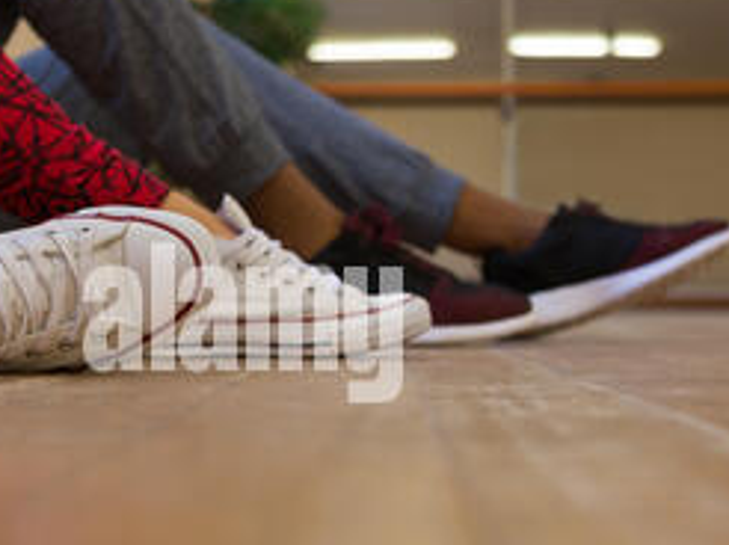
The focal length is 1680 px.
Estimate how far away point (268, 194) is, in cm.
153.5
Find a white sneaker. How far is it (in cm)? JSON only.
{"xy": [51, 288], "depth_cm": 116.8}
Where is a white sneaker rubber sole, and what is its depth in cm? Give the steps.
Position in the image: (309, 333)
Endpoints: (173, 348), (431, 321)
Size in pixels = √((431 - 173)² + (348 - 321)²) = 259 px
Real size ≈ 20.2 cm
Depth = focal length × real size / size in pixels = 1680 × 20.2 / 259 = 131.0 cm
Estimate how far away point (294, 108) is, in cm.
170.6
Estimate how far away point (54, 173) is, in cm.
126.5
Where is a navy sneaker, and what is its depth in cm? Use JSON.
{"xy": [603, 262], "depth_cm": 167.6}
